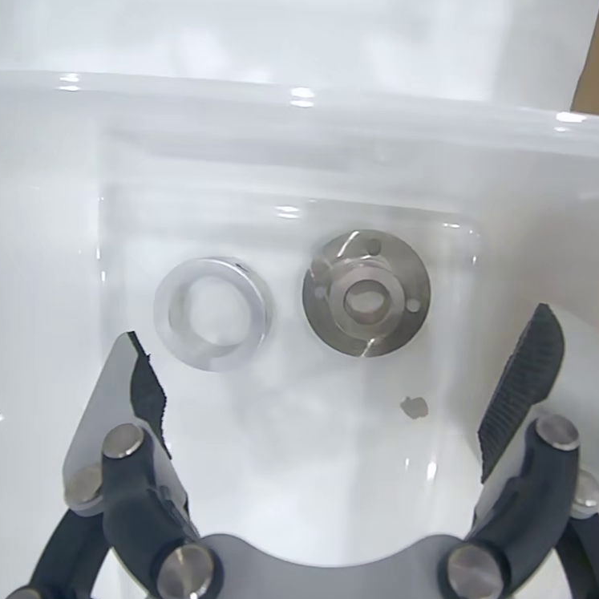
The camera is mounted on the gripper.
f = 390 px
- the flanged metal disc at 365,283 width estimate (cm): 6.1
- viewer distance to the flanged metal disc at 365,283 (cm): 18.3
